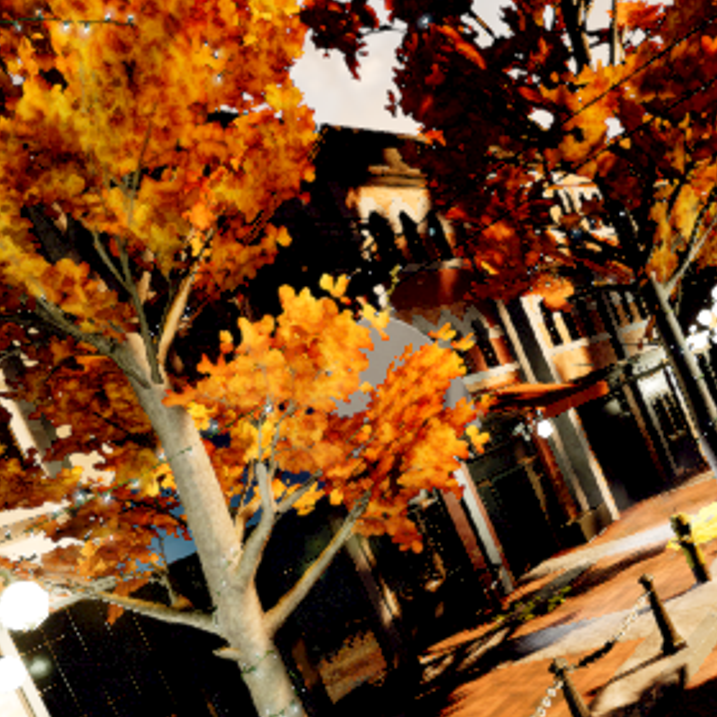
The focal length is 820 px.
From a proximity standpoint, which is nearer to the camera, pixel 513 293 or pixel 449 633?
pixel 449 633

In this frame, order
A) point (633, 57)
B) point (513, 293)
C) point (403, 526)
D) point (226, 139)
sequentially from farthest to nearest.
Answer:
point (513, 293), point (633, 57), point (226, 139), point (403, 526)

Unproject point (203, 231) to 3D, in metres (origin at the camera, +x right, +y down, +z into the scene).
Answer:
(-1.31, -1.02, 7.92)

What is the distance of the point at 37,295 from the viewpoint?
5.46 m

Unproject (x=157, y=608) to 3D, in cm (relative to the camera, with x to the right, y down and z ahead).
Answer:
(-146, 187, 604)

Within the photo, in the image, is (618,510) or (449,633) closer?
(449,633)

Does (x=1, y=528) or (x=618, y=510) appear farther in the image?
(x=618, y=510)

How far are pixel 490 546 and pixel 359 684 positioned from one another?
17.4 feet

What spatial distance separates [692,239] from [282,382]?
10.1 m

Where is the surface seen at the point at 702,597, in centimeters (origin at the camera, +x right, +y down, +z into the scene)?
(421, 291, 920)

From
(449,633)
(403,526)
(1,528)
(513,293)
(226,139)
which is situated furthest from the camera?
(513,293)

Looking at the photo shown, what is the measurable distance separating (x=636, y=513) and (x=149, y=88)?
15296mm

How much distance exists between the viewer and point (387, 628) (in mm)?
11382

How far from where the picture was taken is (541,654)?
988 cm

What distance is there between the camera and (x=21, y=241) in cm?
533

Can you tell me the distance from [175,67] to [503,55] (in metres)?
8.80

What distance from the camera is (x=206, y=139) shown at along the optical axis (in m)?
5.72

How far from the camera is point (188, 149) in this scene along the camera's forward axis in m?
6.03

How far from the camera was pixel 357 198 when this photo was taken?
56.0ft

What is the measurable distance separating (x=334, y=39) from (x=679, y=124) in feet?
26.4

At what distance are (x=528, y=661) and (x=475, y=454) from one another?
6451mm

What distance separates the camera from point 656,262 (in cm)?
1281

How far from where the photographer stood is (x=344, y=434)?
5.43 m
